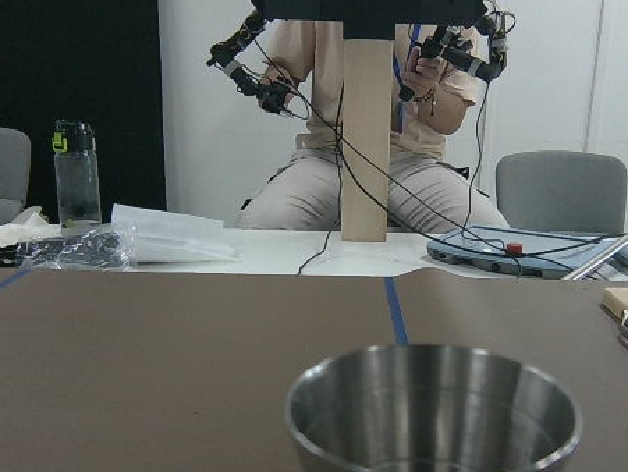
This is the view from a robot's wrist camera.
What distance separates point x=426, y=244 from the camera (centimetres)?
Approx. 132.3 cm.

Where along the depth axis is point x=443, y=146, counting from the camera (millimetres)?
Approx. 1764 mm.

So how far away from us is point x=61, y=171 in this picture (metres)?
Approx. 1.163 m.

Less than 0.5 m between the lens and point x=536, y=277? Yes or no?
No.

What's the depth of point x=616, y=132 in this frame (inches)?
Approx. 102.1 in.

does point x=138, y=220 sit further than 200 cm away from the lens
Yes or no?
No.

